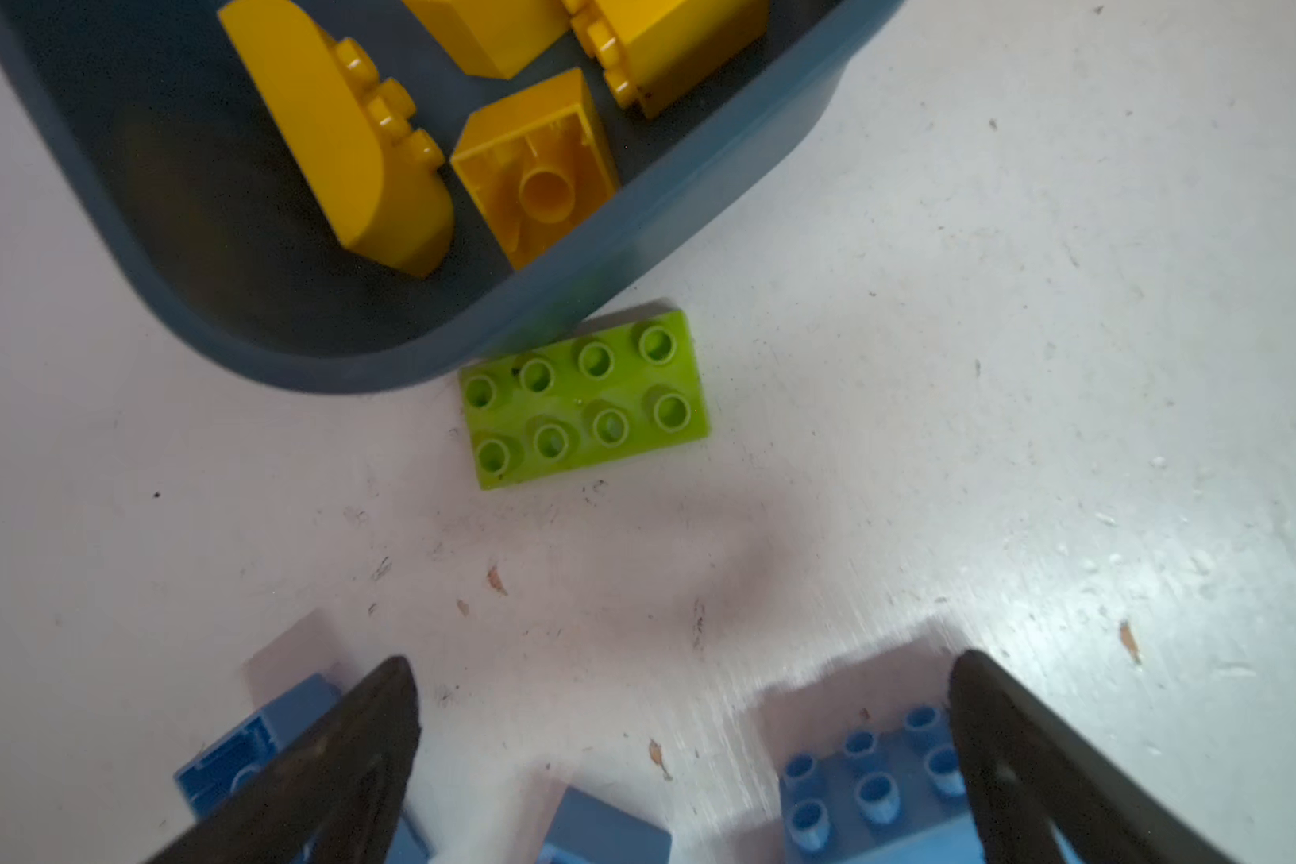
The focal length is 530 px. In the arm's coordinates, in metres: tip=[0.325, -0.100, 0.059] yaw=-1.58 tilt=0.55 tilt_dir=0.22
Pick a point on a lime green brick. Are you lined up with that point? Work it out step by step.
Lime green brick: pixel (600, 399)
Spot straight below the gripper: (697, 604)
Error right in the image ≈ -0.024 m
Error up in the image ≈ 0.052 m
Image right, in the arm's axes = (cos(yaw), sin(yaw)) = (cos(-1.58), sin(-1.58)) = (-0.009, -1.000)
Image up, in the arm's axes = (-sin(yaw), cos(yaw)) = (1.000, -0.009)
Move = error right × image right + error up × image up = -0.024 × (-0.009, -1.000) + 0.052 × (1.000, -0.009) = (0.052, 0.024) m
New position = tip + move = (0.325, -0.100) + (0.052, 0.024) = (0.377, -0.076) m
Length of the move = √(0.052² + 0.024²) = 0.057 m
Lined up (within 0.02 m)? 0.057 ≥ 0.02, so no
